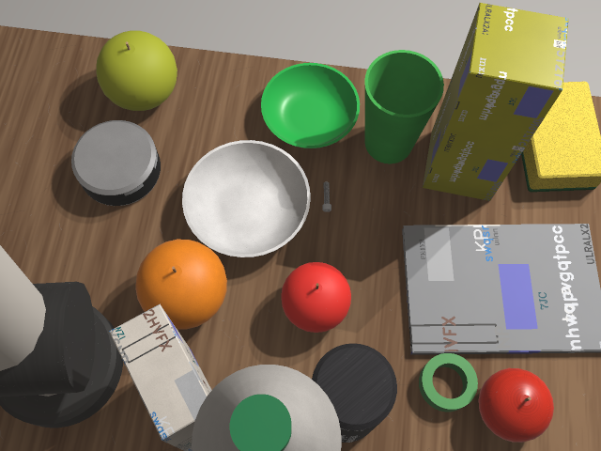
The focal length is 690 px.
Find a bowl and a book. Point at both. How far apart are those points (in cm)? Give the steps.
Bowl: at (246, 198), depth ≈ 71.4 cm
Book: at (501, 288), depth ≈ 67.4 cm
Difference in the image plane ≈ 26.7 cm
Depth difference = 71.4 - 67.4 = 4.0 cm
Distance = √(difference in the image plane² + depth difference²) = √(26.7² + 4.0²) = 27.0 cm
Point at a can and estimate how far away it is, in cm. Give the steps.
Pixel: (357, 387)
Edges: (339, 346), (376, 425)
Span in pixels = √((376 - 339)² + (425 - 346)²) = 87 px
True span ≈ 6.5 cm
Depth = focal length · true span / span in pixels = 690 · 6.5 / 87 = 51.6 cm
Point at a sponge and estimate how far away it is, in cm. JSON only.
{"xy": [565, 145], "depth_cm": 70.4}
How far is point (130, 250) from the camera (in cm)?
69.7
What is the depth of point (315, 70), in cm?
75.4
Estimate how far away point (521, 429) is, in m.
0.587
